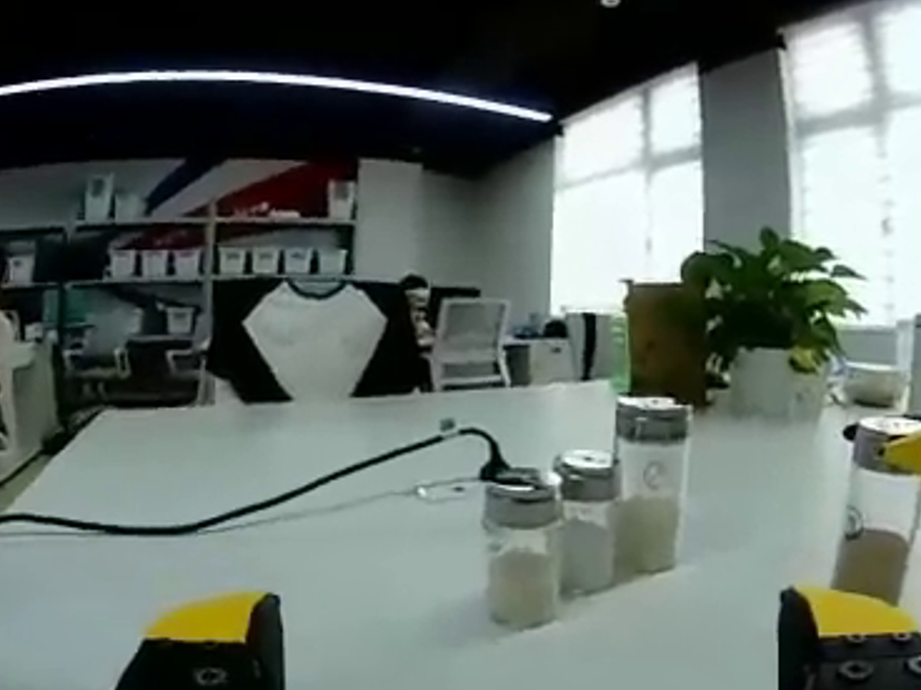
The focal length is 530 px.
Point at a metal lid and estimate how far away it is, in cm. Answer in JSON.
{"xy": [649, 421], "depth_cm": 34.9}
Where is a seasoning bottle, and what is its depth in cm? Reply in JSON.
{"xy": [521, 498], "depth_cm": 27.9}
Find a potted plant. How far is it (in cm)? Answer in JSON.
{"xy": [777, 298], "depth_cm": 94.2}
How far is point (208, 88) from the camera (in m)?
3.462
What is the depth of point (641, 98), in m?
3.517
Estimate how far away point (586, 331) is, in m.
1.901
